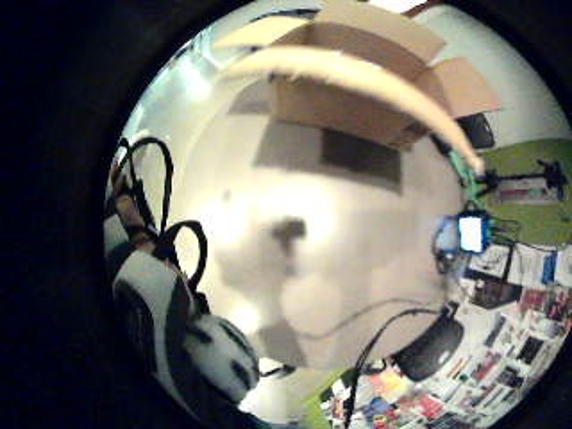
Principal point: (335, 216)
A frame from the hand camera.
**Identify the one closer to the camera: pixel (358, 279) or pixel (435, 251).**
pixel (358, 279)

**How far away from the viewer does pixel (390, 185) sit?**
approximately 29.5 cm

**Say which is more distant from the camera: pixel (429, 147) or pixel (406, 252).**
pixel (429, 147)

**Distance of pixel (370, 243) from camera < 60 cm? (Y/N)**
Y

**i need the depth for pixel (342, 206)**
approximately 26.4 cm

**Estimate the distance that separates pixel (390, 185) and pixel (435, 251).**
approximately 22.9 cm

